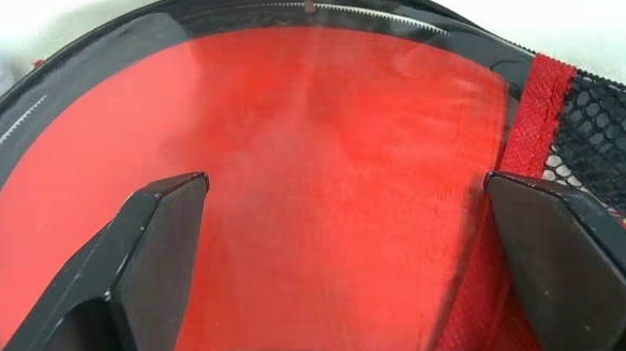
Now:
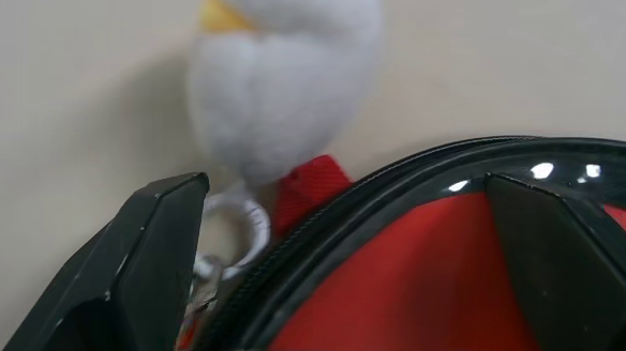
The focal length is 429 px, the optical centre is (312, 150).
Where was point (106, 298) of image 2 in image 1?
on the gripper
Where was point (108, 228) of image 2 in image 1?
on the gripper
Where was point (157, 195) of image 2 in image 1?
on the gripper
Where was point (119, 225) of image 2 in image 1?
on the gripper
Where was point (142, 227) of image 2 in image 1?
on the gripper
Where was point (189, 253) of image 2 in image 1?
on the gripper
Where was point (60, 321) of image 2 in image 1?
on the gripper
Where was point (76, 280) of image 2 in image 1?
on the gripper
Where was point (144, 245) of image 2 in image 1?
on the gripper
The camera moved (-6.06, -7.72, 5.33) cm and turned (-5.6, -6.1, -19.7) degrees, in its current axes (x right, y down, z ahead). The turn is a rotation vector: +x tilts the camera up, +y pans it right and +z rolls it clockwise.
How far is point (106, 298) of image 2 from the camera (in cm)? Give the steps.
In image 1: it moves with the camera, so can't triangulate
Depth by eye: about 5.8 cm
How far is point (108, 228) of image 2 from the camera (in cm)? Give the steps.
In image 1: it moves with the camera, so can't triangulate
Depth by eye: about 6.9 cm
